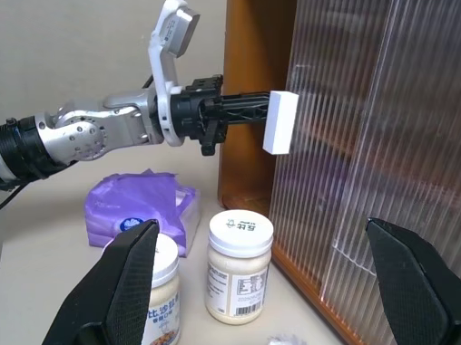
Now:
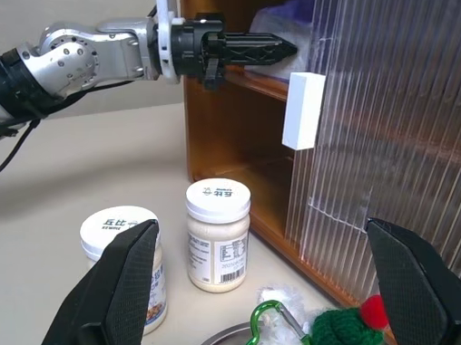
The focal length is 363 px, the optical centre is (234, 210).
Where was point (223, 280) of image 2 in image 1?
[238, 313]
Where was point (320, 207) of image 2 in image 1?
[344, 251]
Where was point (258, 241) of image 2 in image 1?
[281, 276]
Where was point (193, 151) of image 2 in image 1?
[224, 177]
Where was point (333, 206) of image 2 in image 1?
[357, 251]
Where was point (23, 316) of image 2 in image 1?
[42, 326]
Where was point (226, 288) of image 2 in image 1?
[241, 321]
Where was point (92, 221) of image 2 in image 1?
hidden
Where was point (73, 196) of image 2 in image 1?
hidden
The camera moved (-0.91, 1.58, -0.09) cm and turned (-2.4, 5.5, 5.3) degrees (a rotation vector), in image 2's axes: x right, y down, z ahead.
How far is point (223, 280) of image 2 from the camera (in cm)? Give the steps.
Match in image 1: (238, 313)
Lens distortion: small
Without the rotation = (238, 313) rotated by (2.4, -5.5, -5.3) degrees = (212, 298)
Disparity in y = 298 - 280 = 18 px
Pixels from centre = 298 - 210 = 88 px
Depth = (focal length * move down - pixels from centre * move ahead) / disparity = (363 * 1.58 - 88 * (-0.09)) / 18 = (573.54 - (-7.92)) / 18 = 581.46 / 18 = 32.3 cm
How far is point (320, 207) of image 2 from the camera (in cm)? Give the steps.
Match in image 1: (344, 251)
Lens distortion: small
Without the rotation = (344, 251) rotated by (2.4, -5.5, -5.3) degrees = (309, 226)
Disparity in y = 226 - 207 = 19 px
Pixels from centre = 226 - 210 = 16 px
Depth = (focal length * move down - pixels from centre * move ahead) / disparity = (363 * 1.58 - 16 * (-0.09)) / 19 = (573.54 - (-1.44)) / 19 = 574.98 / 19 = 30.3 cm
